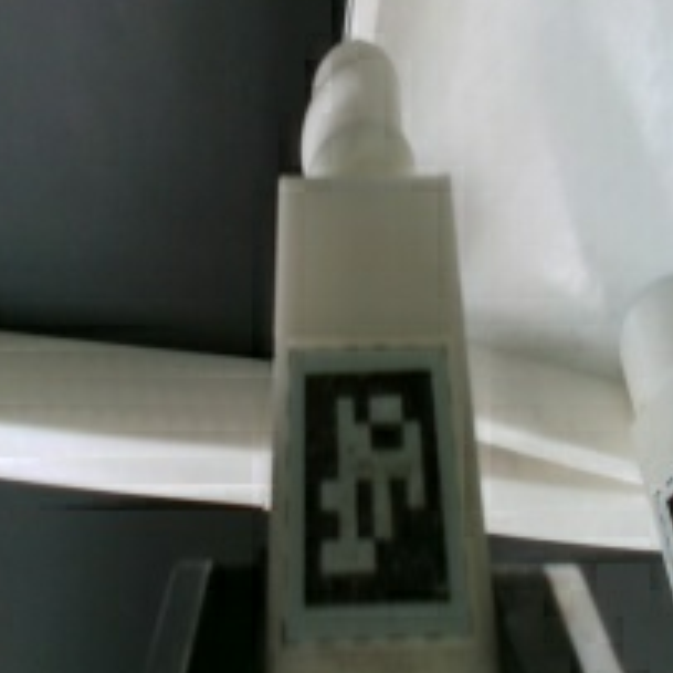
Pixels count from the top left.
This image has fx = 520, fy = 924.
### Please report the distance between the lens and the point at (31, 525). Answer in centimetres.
28.7cm

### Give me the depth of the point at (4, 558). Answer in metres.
0.300m

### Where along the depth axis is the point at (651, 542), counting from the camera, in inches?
8.7in

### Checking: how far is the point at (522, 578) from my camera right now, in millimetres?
76mm

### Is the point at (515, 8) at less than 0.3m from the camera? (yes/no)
yes

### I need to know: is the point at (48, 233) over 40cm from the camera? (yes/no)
no

